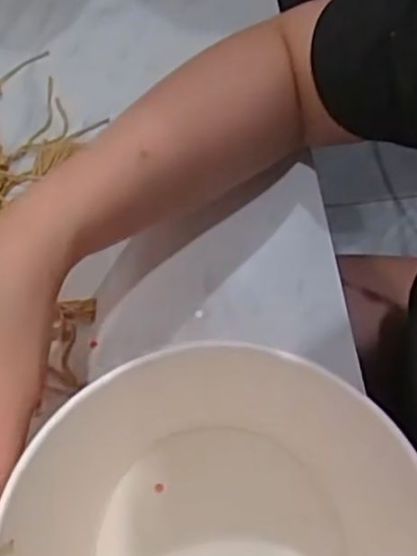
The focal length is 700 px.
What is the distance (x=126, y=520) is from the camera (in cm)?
38.7

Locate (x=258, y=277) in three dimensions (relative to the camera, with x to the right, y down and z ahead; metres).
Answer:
(0.032, -0.001, 0.450)

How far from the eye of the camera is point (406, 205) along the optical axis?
1.125 meters

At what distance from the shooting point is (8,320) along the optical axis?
0.284 metres

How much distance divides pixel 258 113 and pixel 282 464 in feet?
0.639

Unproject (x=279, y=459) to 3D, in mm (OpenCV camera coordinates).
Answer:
(38, 97, 396)

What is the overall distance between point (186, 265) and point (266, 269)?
0.051m

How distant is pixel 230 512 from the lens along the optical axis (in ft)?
1.278

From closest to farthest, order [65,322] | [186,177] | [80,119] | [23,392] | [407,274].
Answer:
[23,392]
[186,177]
[65,322]
[80,119]
[407,274]

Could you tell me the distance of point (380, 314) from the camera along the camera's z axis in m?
0.611

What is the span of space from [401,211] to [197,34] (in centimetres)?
67.6

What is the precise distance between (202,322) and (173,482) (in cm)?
9.5

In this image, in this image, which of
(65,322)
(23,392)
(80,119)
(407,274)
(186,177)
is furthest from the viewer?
(407,274)

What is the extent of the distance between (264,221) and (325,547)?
0.642ft

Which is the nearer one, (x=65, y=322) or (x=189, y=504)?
(x=189, y=504)

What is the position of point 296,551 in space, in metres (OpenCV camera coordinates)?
(0.045, 0.139, 0.381)

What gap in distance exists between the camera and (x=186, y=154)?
1.202ft

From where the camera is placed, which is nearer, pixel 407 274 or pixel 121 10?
pixel 121 10

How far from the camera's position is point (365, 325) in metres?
0.610

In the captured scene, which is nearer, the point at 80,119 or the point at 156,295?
the point at 156,295

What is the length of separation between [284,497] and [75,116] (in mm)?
289

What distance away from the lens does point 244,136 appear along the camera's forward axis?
0.397 metres

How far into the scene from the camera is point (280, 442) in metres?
0.398
